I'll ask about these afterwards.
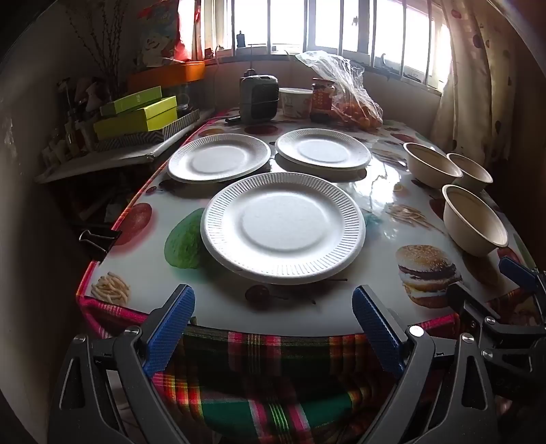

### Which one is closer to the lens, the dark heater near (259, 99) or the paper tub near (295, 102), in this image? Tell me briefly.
That would be the dark heater.

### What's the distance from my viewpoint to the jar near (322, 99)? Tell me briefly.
Its depth is about 48.7 centimetres.

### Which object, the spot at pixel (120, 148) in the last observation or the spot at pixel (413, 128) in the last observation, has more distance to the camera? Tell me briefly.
the spot at pixel (413, 128) in the last observation

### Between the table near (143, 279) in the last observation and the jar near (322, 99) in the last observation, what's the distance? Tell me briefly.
~57.8 centimetres

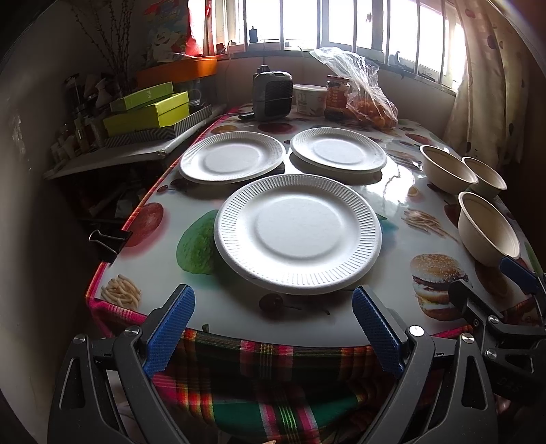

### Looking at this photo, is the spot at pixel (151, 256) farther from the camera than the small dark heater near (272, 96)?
no

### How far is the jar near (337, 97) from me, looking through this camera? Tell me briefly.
I'd estimate 46.6 centimetres.

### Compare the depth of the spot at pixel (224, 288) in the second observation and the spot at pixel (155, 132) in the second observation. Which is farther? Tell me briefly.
Looks like the spot at pixel (155, 132) in the second observation.

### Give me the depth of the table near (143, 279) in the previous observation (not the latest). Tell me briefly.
I'd say 17.2 centimetres.

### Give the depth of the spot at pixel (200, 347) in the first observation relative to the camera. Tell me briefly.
Looks like 13.6 centimetres.

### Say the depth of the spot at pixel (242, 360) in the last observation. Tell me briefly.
That's 13.5 centimetres.

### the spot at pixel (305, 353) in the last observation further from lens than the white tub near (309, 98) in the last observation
no

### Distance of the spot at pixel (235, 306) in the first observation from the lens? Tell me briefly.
Approximately 15.8 centimetres.

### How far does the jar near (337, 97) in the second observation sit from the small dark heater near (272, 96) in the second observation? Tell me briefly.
About 17.9 centimetres.

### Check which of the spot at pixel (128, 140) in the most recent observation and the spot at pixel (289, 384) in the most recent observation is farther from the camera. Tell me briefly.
That's the spot at pixel (128, 140) in the most recent observation.

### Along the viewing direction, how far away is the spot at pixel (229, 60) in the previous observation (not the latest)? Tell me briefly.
Somewhere near 62.1 centimetres.

